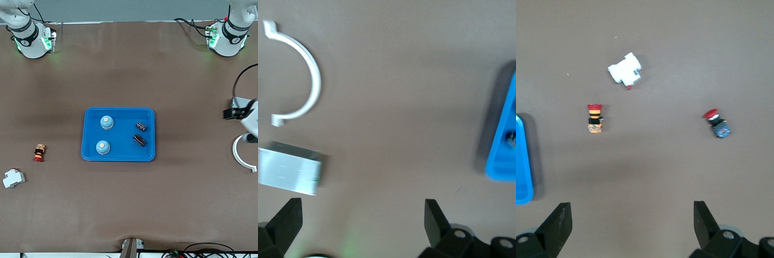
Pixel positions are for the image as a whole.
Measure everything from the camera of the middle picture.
Prompt: Between the spot at x=327, y=123 and the grey box @ x=288, y=171, how far is it?
[A] 13.9 centimeters [B] 7.0 centimeters [C] 1.7 centimeters [D] 3.5 centimeters
Response: A

Prompt: Guess how far the grey box @ x=288, y=171 is from the lens.
[A] 31.8 centimeters [B] 63.9 centimeters [C] 45.0 centimeters
Response: C

Prompt: Checking: how far is the spot at x=495, y=124 from the spot at x=353, y=126?
[A] 19.5 centimeters [B] 30.9 centimeters
Response: B

Prompt: distance from camera to the spot at x=351, y=139?
[A] 46.5 centimeters [B] 72.6 centimeters
Response: A

Prompt: Give me the range from the camera to the spot at x=495, y=124.
[A] 32.4 centimeters [B] 46.4 centimeters
Response: B

Prompt: Looking at this photo, what's the depth of the spot at x=353, y=126?
[A] 10.4 centimeters [B] 21.7 centimeters [C] 94.7 centimeters [D] 45.4 centimeters
Response: D

Prompt: Is the distance from the camera to the spot at x=307, y=45 greater than the distance to the spot at x=327, y=123?
[A] No [B] Yes
Response: A

